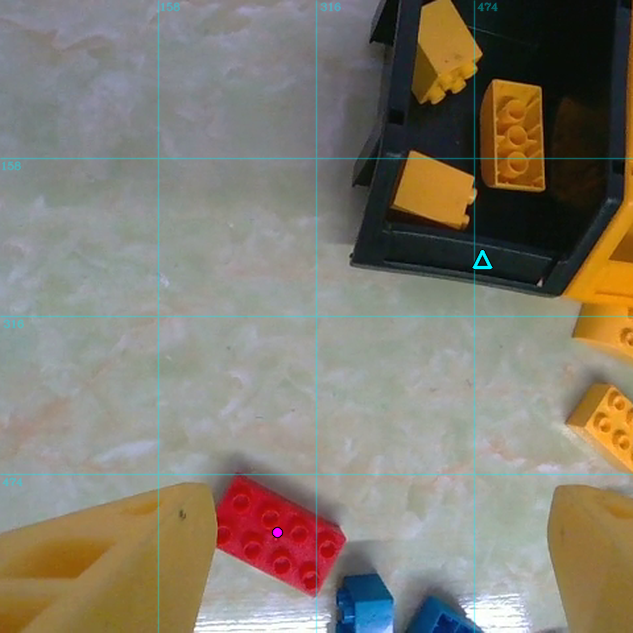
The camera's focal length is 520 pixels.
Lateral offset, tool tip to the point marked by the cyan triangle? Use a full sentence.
With respect to the gripper tips, the lateral displacement of the point marked by the cyan triangle is 5.1 cm right.
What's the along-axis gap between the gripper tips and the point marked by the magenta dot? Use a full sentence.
The remaining forward travel before the fingers are even with the point marked by the magenta dot is 9.8 cm.
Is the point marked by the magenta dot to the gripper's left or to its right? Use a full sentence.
For alignment with the point marked by the magenta dot, the direction of travel is left.
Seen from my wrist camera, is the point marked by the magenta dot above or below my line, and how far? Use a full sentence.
The gripper's vertical error to the point marked by the magenta dot, expressed in its own frame, is 14.2 cm down.
